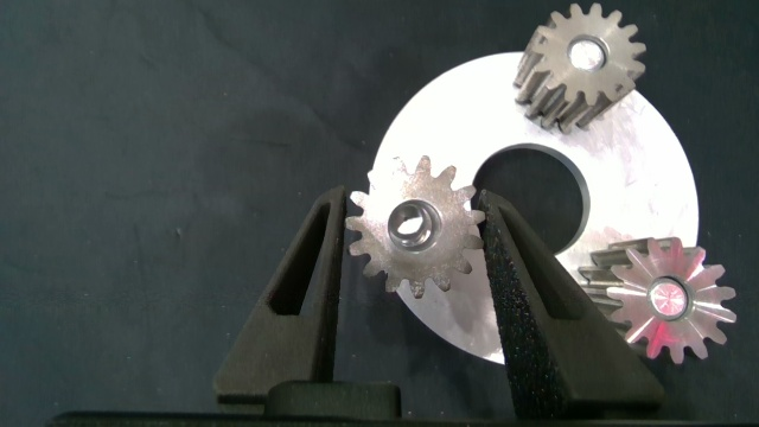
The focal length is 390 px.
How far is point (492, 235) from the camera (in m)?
0.107
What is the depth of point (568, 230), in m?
0.167
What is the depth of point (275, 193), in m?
0.179
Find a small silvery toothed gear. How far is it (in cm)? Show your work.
Location: (425, 241)
Edge pixels: (362, 236), (483, 216)
Apparent size = √((483 − 362)² + (236 − 216)²) = 123 px
Actual size ≈ 3.6 cm
Depth = focal length × actual size / apparent size = 390 × 3.6 / 123 = 11.4 cm
